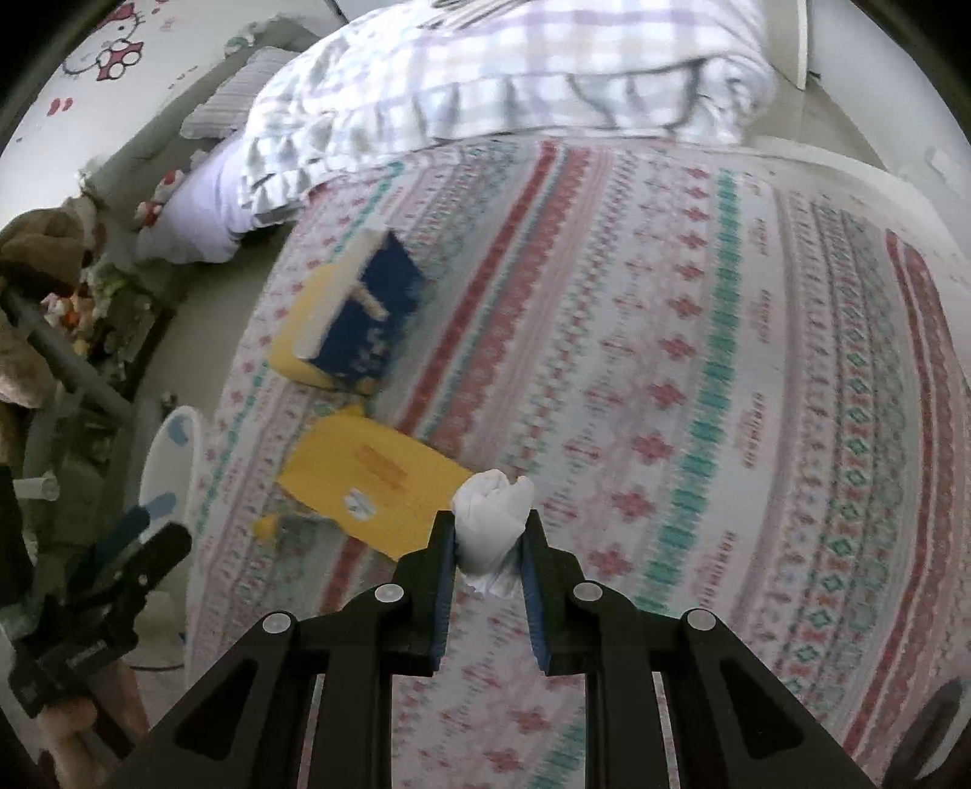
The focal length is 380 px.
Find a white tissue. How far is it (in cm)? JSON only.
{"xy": [490, 508], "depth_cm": 10.9}
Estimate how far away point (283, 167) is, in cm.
33.5
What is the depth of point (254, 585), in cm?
20.2
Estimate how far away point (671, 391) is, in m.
0.168
